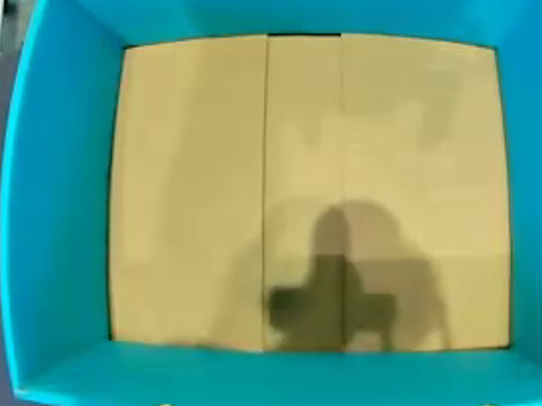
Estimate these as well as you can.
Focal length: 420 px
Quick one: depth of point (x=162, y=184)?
approximately 14.2 inches
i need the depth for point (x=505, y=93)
approximately 12.7 inches
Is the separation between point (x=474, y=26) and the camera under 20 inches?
yes
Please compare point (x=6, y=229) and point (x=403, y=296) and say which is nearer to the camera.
point (x=6, y=229)
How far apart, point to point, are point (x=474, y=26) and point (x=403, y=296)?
approximately 9.5 inches
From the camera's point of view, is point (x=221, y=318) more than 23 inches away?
no
